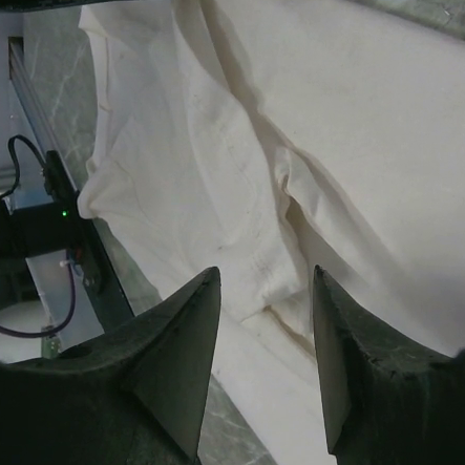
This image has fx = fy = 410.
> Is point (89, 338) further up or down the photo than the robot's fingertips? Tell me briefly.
Point (89, 338) is further down in the photo.
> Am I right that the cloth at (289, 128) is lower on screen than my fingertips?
Nope.
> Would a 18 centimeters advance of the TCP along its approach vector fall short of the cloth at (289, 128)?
Nope
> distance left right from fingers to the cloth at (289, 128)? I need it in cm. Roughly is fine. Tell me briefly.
My estimate is 1 centimeter right.
